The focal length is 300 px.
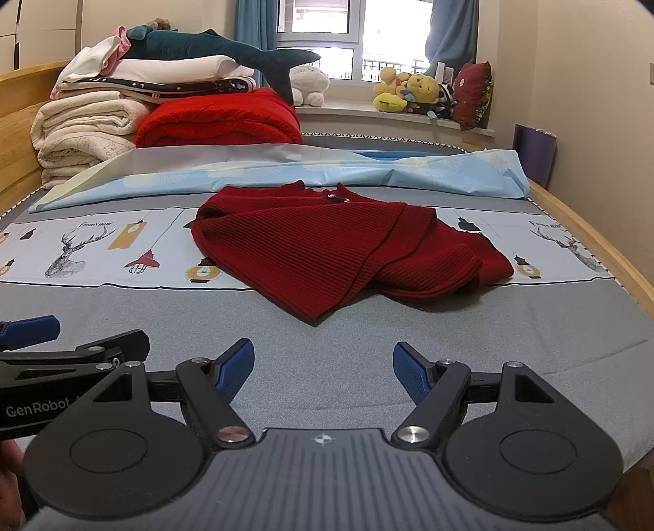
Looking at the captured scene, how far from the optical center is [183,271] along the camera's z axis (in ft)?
1.603

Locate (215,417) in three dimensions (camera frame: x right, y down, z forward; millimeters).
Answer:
(-25, 33, 62)

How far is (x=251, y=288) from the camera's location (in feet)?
1.509

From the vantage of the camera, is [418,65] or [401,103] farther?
[418,65]

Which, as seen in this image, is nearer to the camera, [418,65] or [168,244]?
[168,244]

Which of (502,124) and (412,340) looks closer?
(412,340)

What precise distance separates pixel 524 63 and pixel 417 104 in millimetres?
675

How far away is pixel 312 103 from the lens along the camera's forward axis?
1324mm

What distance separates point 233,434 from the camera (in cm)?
5.7

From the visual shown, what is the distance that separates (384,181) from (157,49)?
1042 millimetres

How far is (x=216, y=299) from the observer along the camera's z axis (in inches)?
17.17

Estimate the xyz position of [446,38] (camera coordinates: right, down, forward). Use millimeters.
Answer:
(788, -1510, 1411)

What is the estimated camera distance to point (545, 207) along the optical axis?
0.778 meters

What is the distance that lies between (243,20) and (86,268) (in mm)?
1859

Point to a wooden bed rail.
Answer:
(604, 261)

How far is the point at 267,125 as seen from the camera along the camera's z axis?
872 millimetres

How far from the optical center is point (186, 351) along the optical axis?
13.90 inches

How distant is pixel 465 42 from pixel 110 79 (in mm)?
2038
